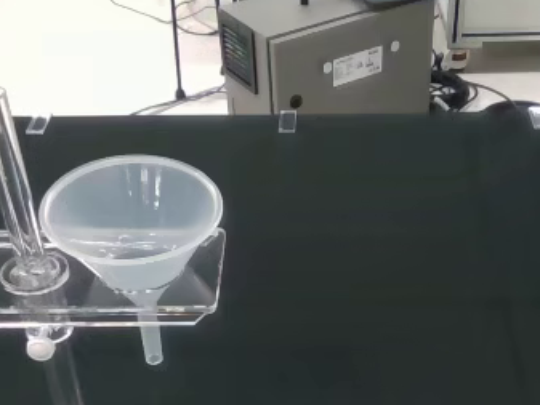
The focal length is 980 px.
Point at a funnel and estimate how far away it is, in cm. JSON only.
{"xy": [133, 234], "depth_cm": 51.5}
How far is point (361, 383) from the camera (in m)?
0.729
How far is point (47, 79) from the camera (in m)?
2.741
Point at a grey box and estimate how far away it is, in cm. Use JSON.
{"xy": [334, 53], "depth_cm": 210.8}
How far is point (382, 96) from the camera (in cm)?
225.4
